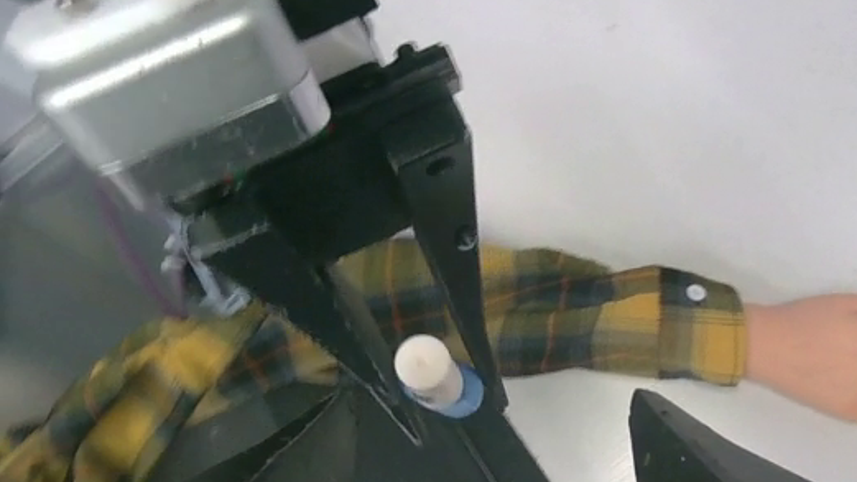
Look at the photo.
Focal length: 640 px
Lateral offset direction of the white cap at x=425, y=366 relative to the TCP: left or right?
Answer: Left
In gripper-forward terms, how far away is the white cap at x=425, y=366 from the tips? In cm, please.
Answer: 2.0 cm
